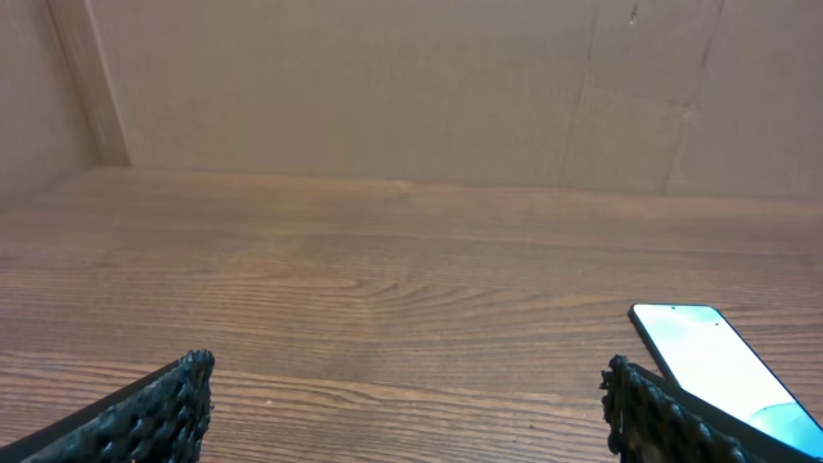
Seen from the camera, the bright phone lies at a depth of 31.6 centimeters.
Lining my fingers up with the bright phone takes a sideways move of 22.3 centimeters right.
